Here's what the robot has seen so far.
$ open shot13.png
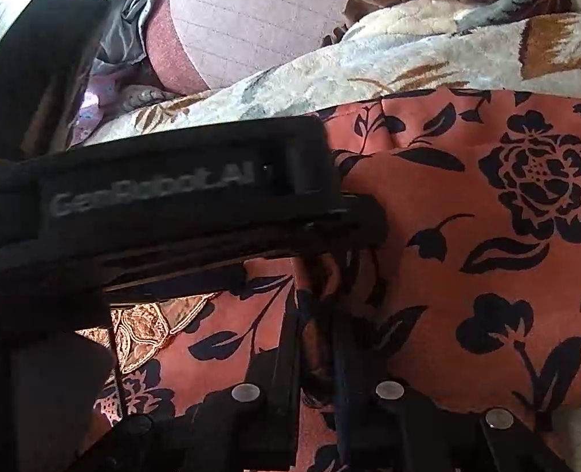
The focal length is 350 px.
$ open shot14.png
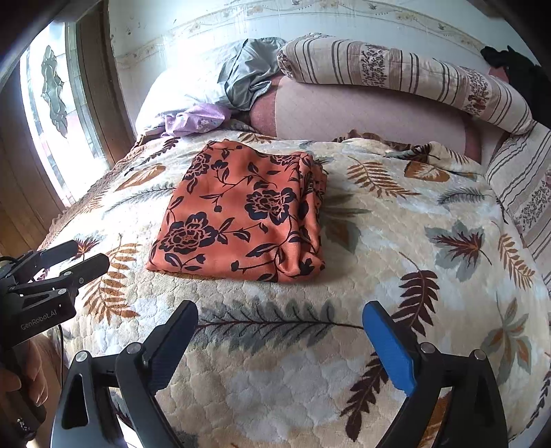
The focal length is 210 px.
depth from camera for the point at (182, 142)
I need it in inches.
23.5 inches
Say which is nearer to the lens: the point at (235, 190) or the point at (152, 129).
The point at (235, 190)
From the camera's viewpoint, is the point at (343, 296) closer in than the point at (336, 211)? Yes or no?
Yes
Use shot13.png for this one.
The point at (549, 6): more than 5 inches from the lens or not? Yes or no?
Yes
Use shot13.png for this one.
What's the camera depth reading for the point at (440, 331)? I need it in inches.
4.1 inches
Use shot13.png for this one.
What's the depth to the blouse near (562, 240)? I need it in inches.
4.2 inches
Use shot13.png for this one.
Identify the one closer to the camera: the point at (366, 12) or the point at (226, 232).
The point at (226, 232)
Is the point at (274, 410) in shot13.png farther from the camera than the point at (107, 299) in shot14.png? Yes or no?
No
